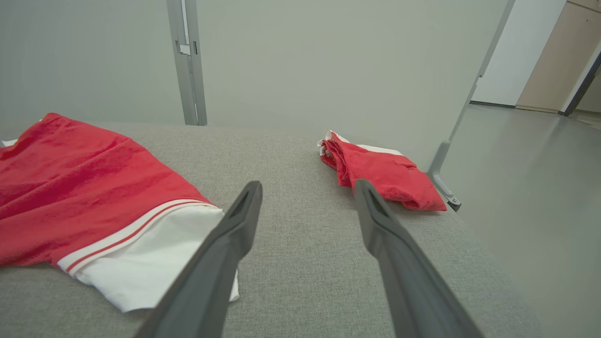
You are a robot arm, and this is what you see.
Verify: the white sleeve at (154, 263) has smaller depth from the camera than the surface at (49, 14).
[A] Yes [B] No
[A]

